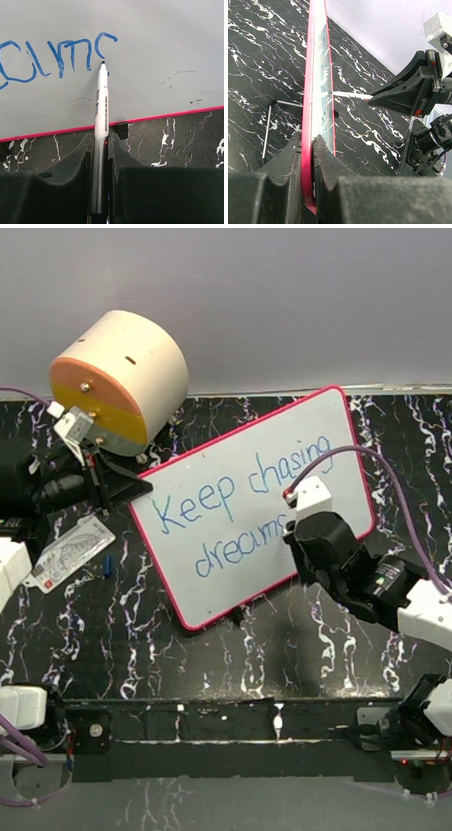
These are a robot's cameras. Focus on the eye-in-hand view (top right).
Input: Find the difference in distance from the camera, point (295, 15) versus the thin metal stand leg at (266, 130).
Output: Around 262 mm.
Input: Is point (336, 172) or is point (244, 78) the farther one from the camera?
Output: Point (244, 78).
Input: whats closer to the camera point (313, 158) or point (383, 19)
Output: Point (313, 158).
Input: How distant is point (439, 109) from the thin metal stand leg at (266, 130)?
Output: Around 617 mm.
Input: In terms of distance to the camera, which is greater: point (439, 109) or point (357, 106)?
Output: Point (439, 109).
Input: What's the length of the vector from point (336, 172) to point (244, 78)?
Output: Around 409 mm.
